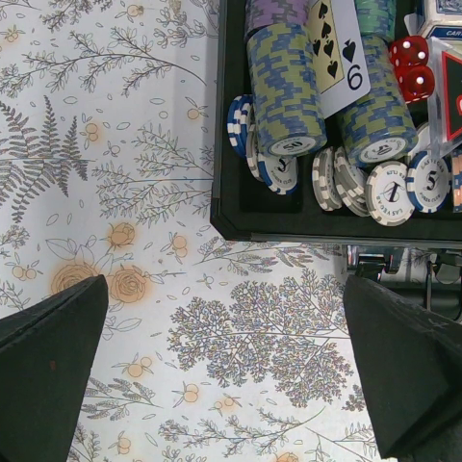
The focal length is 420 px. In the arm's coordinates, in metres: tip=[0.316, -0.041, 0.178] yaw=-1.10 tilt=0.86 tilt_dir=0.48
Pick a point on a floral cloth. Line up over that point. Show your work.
Floral cloth: pixel (74, 120)
Going straight down, the gripper lands at: (233, 257)
Error right in the picture ≈ -0.121 m
Error up in the picture ≈ 0.104 m
Picture right, in the arm's axes = (cos(yaw), sin(yaw)) = (cos(-1.10), sin(-1.10)) = (0.454, -0.891)
Picture up, in the arm's axes = (-sin(yaw), cos(yaw)) = (0.891, 0.454)
Move = error right × picture right + error up × picture up = -0.121 × (0.454, -0.891) + 0.104 × (0.891, 0.454) = (0.038, 0.155) m
New position = tip + move = (0.316, -0.041) + (0.038, 0.155) = (0.354, 0.114) m
Length of the move = √(0.038² + 0.155²) = 0.160 m
Lined up before the move (within 0.02 m)? 0.160 ≥ 0.02, so no
